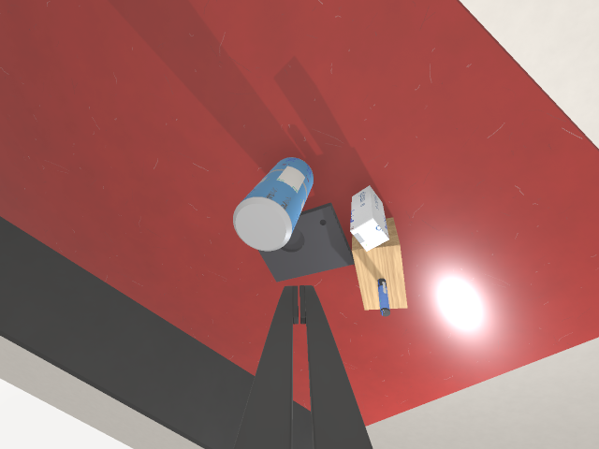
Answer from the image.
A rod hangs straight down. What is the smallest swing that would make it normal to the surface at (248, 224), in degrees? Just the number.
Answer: 0
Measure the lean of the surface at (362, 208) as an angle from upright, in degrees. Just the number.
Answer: 0
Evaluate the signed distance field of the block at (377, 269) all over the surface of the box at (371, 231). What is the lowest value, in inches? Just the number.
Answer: 0.5
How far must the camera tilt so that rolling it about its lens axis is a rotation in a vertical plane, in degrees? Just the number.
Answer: 59
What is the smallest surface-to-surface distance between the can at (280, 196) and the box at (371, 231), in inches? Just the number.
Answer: 2.0
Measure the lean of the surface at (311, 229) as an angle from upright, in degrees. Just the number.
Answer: 90
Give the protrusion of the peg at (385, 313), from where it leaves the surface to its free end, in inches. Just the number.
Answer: 1.9
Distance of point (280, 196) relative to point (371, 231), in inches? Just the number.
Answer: 3.8
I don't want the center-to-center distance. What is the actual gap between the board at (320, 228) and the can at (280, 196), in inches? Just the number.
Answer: 0.9
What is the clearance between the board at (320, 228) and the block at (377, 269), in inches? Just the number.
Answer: 0.3
